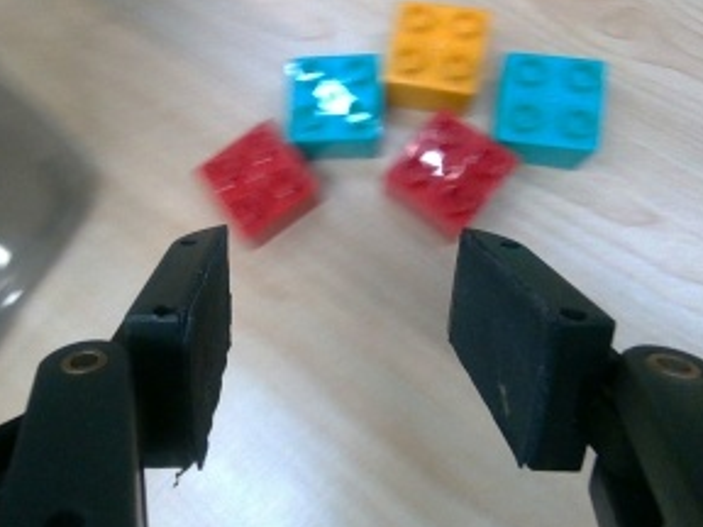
the orange brick located at 438,57 physical width (centimetres) = 3
depth to the orange brick located at 438,57 (centimetres) = 18
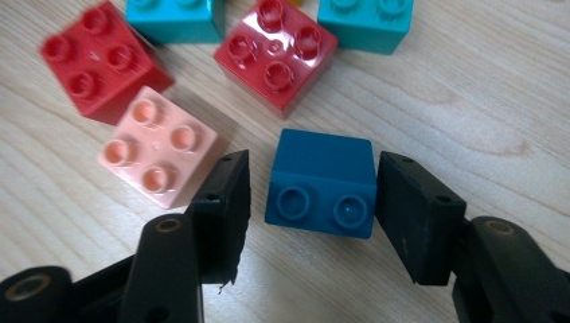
the dark blue brick located at 323,182 physical width (centimetres) = 3
depth to the dark blue brick located at 323,182 (centimetres) = 9
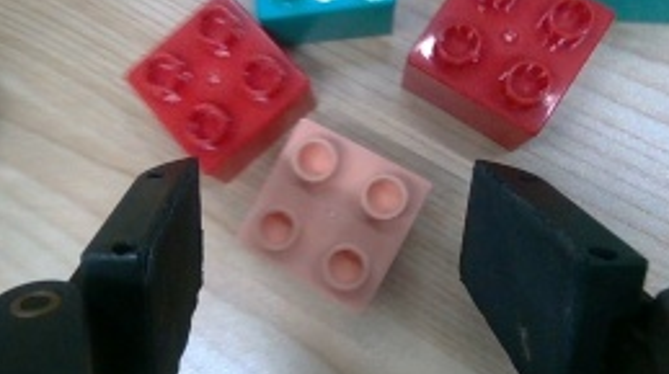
the red brick located at 218,86 physical width (centimetres) = 3
depth to the red brick located at 218,86 (centimetres) = 13
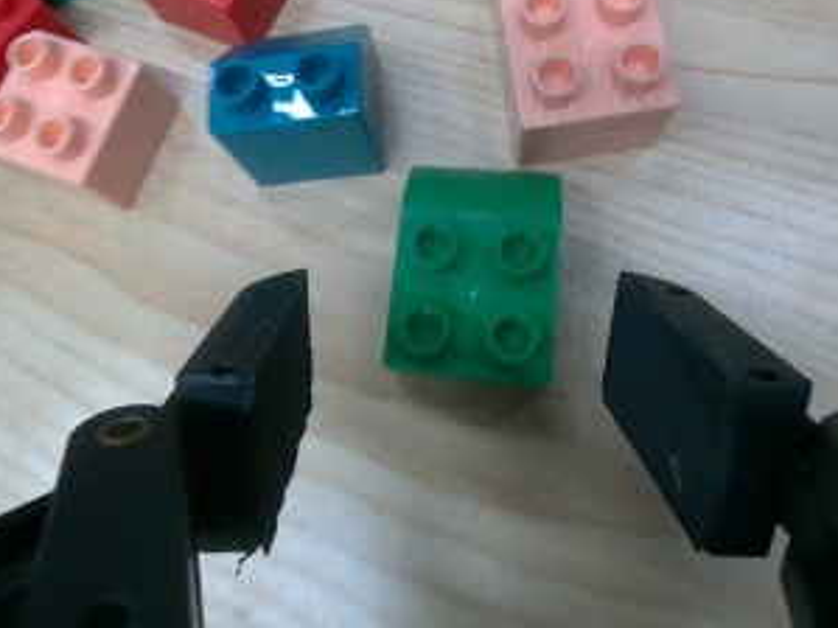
the green brick located at 475,276 physical width (centimetres) = 3
depth to the green brick located at 475,276 (centimetres) = 12
